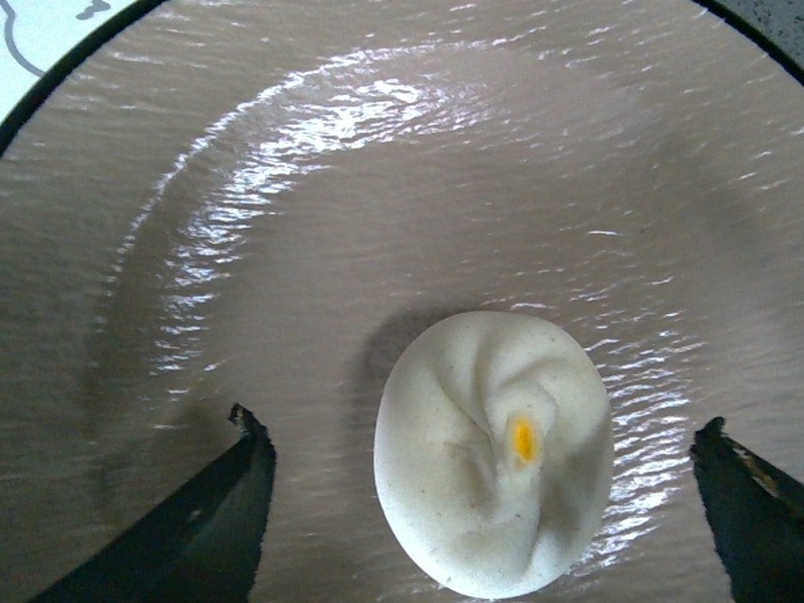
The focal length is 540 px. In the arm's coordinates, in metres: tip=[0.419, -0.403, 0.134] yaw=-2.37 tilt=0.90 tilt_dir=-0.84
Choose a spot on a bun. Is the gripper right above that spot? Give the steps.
Bun: pixel (494, 454)
Spot straight below the gripper: (479, 447)
Offset right in the image ≈ 0.001 m
Offset up in the image ≈ -0.003 m
Image right, in the arm's axes = (cos(yaw), sin(yaw)) = (cos(-2.37), sin(-2.37)) = (-0.717, -0.697)
Image up, in the arm's axes = (-sin(yaw), cos(yaw)) = (0.697, -0.717)
Move = offset right × image right + offset up × image up = 0.001 × (-0.717, -0.697) + (-0.003) × (0.697, -0.717) = (-0.003, 0.001) m
Target = tip + move = (0.419, -0.403) + (-0.003, 0.001) = (0.416, -0.402) m
Length of the move = √((-0.003)² + 0.001²) = 0.003 m
Lined up (within 0.02 m)? 0.003 < 0.02, so yes
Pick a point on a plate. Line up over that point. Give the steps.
Plate: pixel (408, 203)
Spot straight below the gripper: (479, 447)
Offset right in the image ≈ -0.016 m
Offset up in the image ≈ 0.056 m
Image right, in the arm's axes = (cos(yaw), sin(yaw)) = (cos(-2.37), sin(-2.37)) = (-0.717, -0.697)
Image up, in the arm's axes = (-sin(yaw), cos(yaw)) = (0.697, -0.717)
Move = offset right × image right + offset up × image up = -0.016 × (-0.717, -0.697) + 0.056 × (0.697, -0.717) = (0.051, -0.029) m
Target = tip + move = (0.419, -0.403) + (0.051, -0.029) = (0.470, -0.432) m
Length of the move = √(0.051² + (-0.029)²) = 0.059 m
Lined up before the move (within 0.02 m)? 0.059 ≥ 0.02, so no
